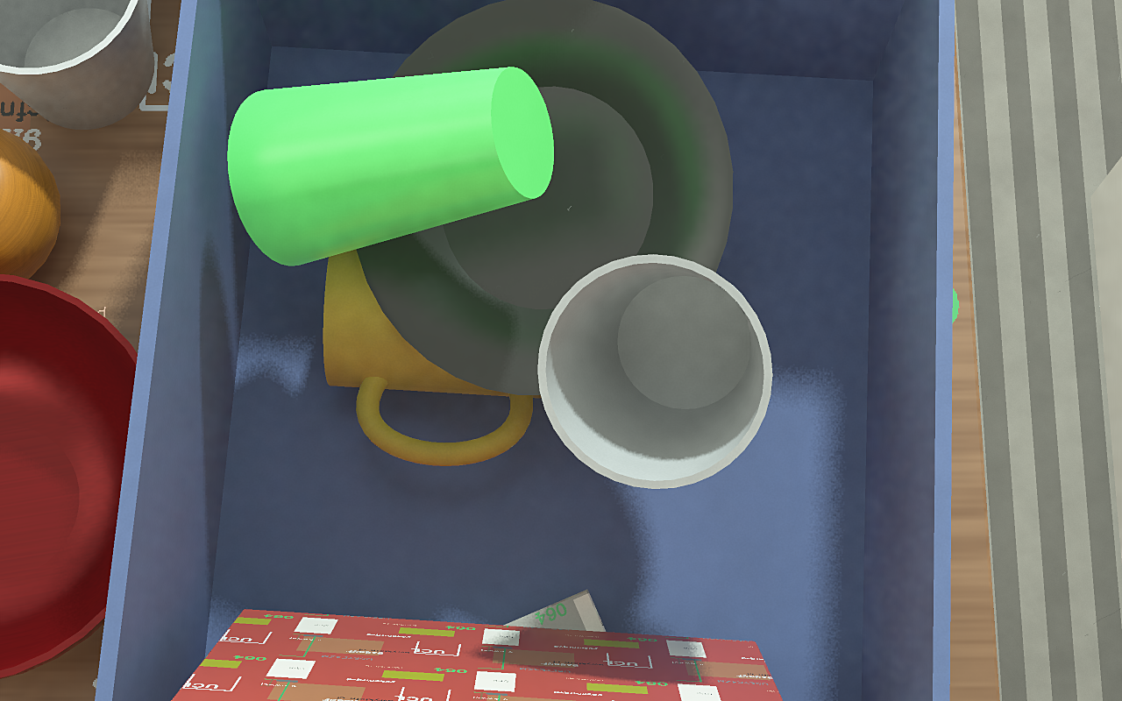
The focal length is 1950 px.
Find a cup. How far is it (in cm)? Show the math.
Location: (655, 371)
Opposite edges: (571, 288), (738, 454)
Size in pixels = sqrt((738 - 571)^2 + (454 - 288)^2) = 235 px
Actual size ≈ 8.5 cm
Distance from the camera = focal length * actual size / size in pixels = 1950 * 8.5 / 235 = 70.5 cm
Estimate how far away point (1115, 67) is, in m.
1.817
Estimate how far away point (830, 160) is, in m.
0.919
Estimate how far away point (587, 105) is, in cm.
80.9
